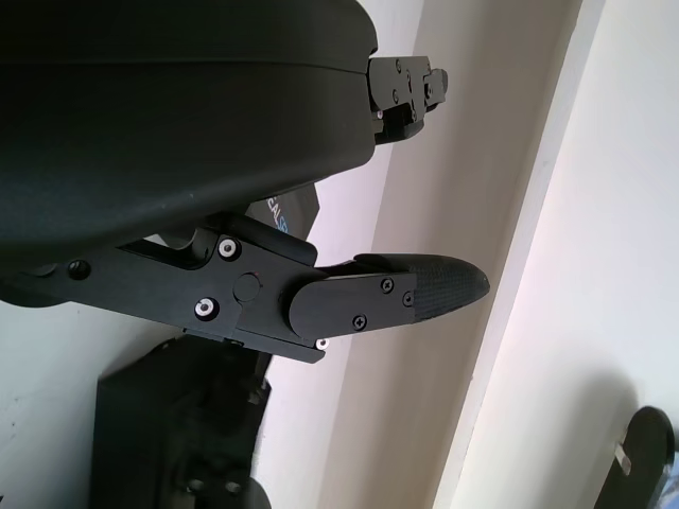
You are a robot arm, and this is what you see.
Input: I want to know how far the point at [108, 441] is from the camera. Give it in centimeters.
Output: 17.9 cm.
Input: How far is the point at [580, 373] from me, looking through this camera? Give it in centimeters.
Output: 54.8 cm.
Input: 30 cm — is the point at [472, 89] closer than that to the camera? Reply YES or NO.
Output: NO.
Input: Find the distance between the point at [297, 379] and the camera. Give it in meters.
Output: 0.428 m.
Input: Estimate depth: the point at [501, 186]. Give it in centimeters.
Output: 49.1 cm.
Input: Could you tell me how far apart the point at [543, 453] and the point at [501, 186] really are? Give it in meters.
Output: 0.389 m.
